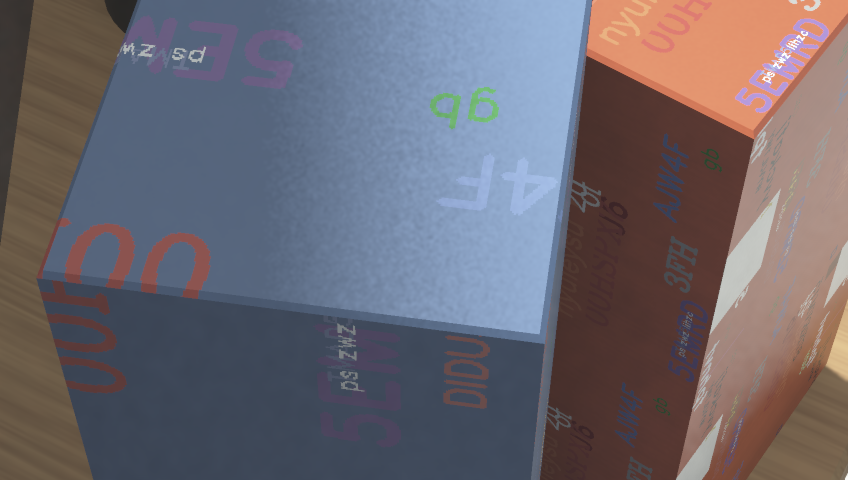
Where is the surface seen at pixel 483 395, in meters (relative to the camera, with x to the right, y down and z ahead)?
(0.008, 0.021, 0.234)

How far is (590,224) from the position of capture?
30.7cm

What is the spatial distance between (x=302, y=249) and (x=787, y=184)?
0.11m

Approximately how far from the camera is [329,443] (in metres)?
0.25

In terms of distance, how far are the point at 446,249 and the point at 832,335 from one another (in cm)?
22.4

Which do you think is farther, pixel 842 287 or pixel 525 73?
pixel 842 287

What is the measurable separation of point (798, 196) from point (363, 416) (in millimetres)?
110

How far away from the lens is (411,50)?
0.25 meters

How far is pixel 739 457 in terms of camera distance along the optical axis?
400 millimetres

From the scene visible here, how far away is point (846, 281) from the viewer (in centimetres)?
40.9

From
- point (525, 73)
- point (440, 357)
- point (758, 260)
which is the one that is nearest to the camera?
point (440, 357)

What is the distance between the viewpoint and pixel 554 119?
0.804 ft

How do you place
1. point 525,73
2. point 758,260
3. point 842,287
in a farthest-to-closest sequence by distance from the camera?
point 842,287
point 758,260
point 525,73

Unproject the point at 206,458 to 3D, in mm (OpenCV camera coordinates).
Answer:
(-32, 32, 259)

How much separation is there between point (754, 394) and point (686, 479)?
31 millimetres

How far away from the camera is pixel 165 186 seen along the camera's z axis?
0.24m

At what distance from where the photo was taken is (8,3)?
1.605 feet

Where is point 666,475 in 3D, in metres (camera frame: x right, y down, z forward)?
(0.048, 0.047, 0.348)

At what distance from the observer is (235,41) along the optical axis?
0.834 feet

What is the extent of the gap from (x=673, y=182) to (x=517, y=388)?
6.7 cm

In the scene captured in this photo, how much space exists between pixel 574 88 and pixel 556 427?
12.8 centimetres

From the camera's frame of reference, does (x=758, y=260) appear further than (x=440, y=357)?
Yes

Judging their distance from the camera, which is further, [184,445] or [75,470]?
[75,470]
